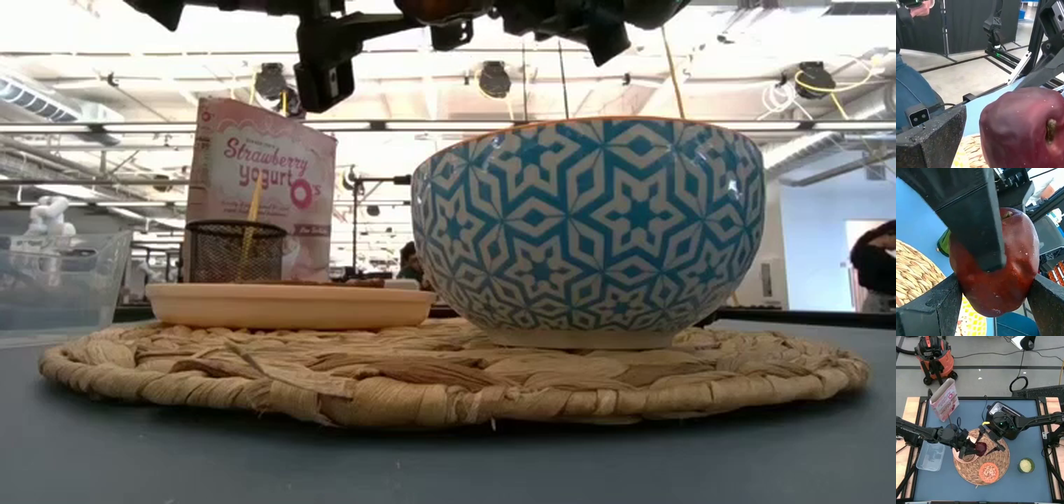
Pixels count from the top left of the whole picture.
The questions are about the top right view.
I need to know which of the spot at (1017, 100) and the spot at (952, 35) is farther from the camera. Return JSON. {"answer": "spot at (952, 35)"}
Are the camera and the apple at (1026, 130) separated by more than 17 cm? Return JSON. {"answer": false}
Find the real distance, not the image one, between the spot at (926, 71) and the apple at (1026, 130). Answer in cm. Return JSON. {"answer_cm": 221}
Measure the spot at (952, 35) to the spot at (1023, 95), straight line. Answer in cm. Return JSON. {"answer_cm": 247}
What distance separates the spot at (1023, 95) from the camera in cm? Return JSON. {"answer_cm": 9}
